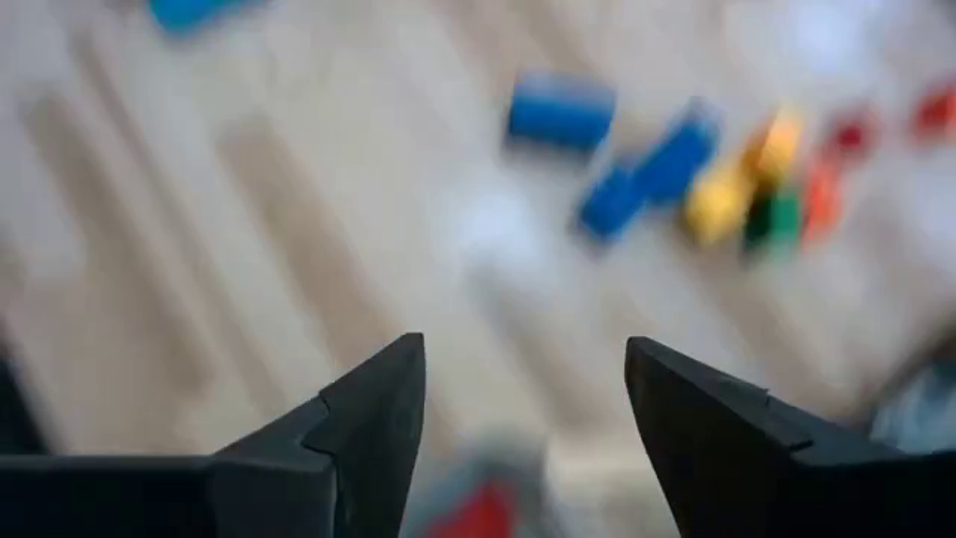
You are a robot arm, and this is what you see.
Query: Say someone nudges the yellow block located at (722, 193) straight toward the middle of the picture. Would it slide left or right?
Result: left
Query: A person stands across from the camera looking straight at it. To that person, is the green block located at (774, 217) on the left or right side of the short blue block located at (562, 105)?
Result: left
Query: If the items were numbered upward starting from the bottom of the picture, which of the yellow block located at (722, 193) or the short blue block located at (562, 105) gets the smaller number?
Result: the yellow block
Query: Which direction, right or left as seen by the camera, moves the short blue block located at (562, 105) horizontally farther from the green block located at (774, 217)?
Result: left
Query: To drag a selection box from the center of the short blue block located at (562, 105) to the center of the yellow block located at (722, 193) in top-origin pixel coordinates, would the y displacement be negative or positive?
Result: positive
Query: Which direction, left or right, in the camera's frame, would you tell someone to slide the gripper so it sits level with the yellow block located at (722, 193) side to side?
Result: right
